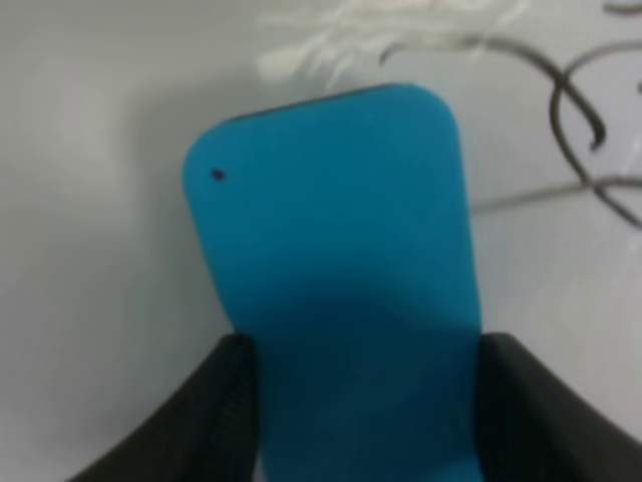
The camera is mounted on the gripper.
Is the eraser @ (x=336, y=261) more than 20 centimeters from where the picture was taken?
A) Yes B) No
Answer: B
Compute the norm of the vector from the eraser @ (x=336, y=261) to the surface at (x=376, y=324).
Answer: 1.4 centimeters
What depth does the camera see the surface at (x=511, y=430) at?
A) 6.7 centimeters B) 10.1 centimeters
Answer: B
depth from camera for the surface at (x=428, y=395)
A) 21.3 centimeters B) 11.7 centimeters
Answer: B
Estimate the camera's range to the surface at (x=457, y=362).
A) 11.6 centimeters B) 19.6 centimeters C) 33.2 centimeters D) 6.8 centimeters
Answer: A
